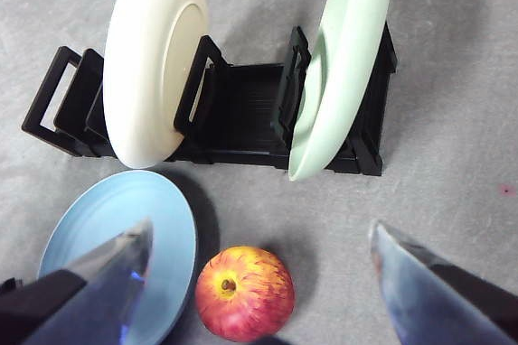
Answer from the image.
For a 5 centimeters opening, is the apple narrow enough? (yes/no)
No.
Not the pixel distance, the real one: how far is the cream-white plate seen at (153, 55) from the pale green plate seen at (345, 46)?
15.5 centimeters.
